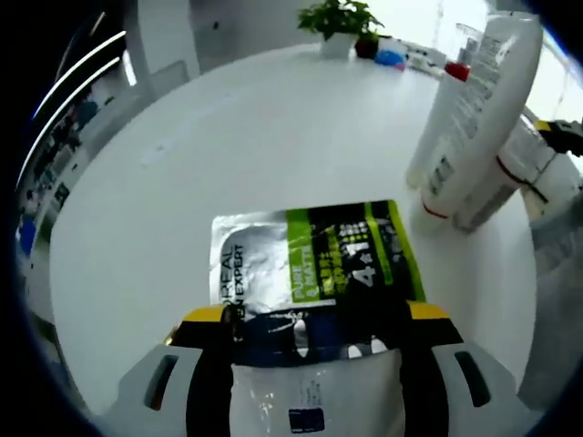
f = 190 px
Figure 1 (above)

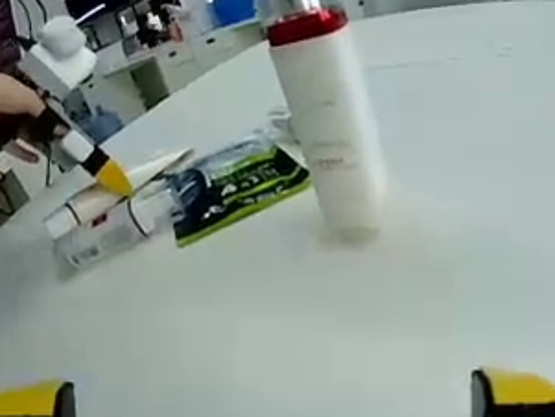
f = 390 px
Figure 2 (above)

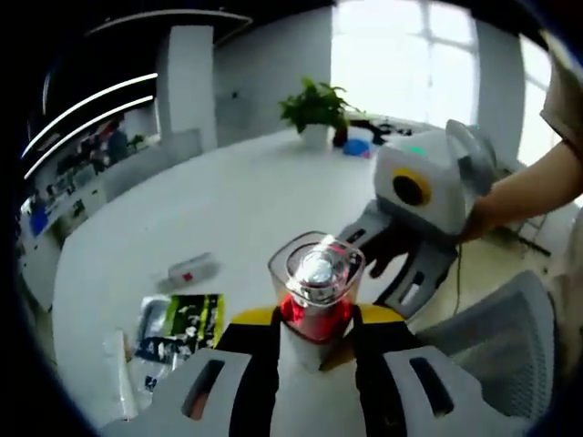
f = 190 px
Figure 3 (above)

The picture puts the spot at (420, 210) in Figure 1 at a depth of 5.2 inches.
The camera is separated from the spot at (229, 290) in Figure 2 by 8.8 inches.
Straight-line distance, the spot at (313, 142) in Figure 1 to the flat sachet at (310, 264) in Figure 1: 5.8 inches.
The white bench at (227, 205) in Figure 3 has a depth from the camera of 18.0 inches.
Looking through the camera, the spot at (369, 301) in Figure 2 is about 7.2 inches away.
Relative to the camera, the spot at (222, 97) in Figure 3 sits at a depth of 95.5 inches.
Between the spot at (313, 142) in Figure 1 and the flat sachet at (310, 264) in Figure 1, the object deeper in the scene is the spot at (313, 142) in Figure 1.
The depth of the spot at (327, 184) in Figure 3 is 21.6 inches.
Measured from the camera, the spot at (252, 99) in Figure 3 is 91.5 inches away.
